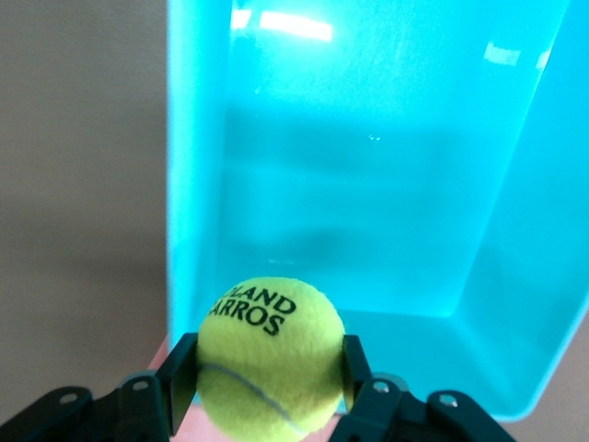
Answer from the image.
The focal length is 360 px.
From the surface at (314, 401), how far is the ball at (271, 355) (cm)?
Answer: About 2.2cm apart.
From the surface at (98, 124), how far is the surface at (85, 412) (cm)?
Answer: About 21.2cm apart.
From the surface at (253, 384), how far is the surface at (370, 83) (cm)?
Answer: About 21.4cm apart.
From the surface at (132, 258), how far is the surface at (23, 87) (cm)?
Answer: About 14.3cm apart.
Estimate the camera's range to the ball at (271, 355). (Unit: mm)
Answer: Estimated at 123mm.
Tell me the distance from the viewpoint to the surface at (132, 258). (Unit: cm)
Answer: Depth: 29.4cm.
